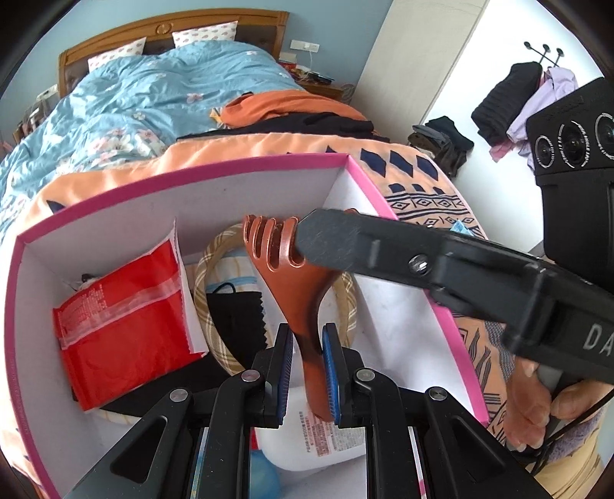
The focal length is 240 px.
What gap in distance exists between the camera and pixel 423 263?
0.184 ft

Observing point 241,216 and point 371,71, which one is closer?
point 241,216

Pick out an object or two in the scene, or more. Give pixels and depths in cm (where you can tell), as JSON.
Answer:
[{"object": "red packet", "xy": [114, 329], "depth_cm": 13.3}, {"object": "white bottle", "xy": [326, 433], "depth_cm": 14.4}, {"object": "black mask", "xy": [238, 318], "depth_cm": 17.5}, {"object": "plaid ring", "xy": [207, 276]}, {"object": "pink-rimmed white box", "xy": [162, 179], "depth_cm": 12.5}, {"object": "brown wooden back scratcher", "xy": [295, 280], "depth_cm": 9.5}]

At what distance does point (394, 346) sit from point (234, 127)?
0.66 metres

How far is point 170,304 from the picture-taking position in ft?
0.55

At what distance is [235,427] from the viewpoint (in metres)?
0.05

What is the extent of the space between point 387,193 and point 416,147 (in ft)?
4.03

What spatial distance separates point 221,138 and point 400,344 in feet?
1.21

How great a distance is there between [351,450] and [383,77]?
228.9 cm

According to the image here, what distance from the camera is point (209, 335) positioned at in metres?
0.15

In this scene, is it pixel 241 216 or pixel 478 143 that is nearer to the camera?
pixel 241 216

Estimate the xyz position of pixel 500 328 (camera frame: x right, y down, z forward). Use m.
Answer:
(0.314, 0.094, 0.285)

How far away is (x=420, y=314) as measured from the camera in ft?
0.51

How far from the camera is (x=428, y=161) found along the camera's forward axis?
0.46 meters

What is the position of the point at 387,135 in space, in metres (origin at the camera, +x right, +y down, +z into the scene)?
(0.658, -1.130, 1.656)

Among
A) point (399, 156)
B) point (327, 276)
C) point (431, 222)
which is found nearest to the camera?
point (327, 276)

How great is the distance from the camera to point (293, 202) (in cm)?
20.8

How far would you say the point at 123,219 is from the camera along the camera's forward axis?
5.14 inches
